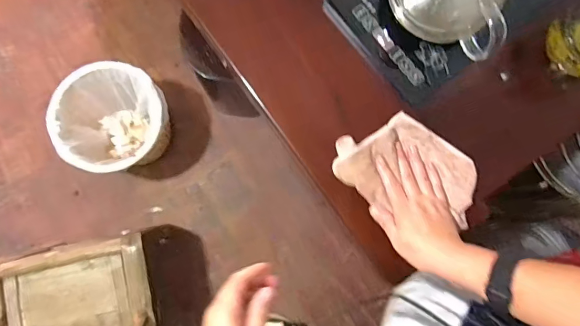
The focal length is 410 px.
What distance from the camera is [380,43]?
0.56m

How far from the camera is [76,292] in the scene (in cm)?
89.4

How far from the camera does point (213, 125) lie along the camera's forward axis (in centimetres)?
119.1

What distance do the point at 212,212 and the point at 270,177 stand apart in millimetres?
194

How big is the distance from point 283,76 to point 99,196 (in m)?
0.81

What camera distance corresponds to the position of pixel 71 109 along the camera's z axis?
39.67 inches

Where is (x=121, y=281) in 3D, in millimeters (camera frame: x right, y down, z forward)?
(-369, 256, 908)

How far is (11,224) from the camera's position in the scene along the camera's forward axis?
1.13m

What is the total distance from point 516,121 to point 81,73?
0.93 metres

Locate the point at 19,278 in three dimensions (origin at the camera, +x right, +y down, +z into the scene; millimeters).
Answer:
(-577, 244, 879)

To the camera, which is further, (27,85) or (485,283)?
(27,85)

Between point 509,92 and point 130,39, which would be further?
point 130,39

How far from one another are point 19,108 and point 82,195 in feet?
1.05

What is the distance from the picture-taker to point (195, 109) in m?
1.18

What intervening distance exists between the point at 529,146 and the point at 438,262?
0.874 feet

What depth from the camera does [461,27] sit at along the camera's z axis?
51.8 cm

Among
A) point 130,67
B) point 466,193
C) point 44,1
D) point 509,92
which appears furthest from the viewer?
point 44,1

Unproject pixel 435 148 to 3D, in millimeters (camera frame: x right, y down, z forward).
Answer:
(194, -21, 555)

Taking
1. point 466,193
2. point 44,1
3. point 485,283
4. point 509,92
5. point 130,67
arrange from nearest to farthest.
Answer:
point 485,283 < point 466,193 < point 509,92 < point 130,67 < point 44,1

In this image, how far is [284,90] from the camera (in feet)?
1.91

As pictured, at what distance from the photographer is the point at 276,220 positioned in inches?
47.17

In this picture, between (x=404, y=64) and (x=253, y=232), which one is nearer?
(x=404, y=64)

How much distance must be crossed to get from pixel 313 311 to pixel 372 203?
0.71 m
